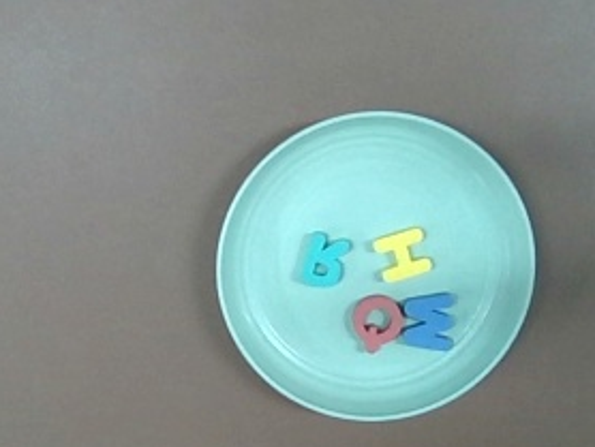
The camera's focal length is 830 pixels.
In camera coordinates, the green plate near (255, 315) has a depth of 55.3cm.
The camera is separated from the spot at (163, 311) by 55.8cm.
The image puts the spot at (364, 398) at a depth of 55.5cm.
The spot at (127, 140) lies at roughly 54.2cm from the camera.
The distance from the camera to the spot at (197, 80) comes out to 53.9cm.
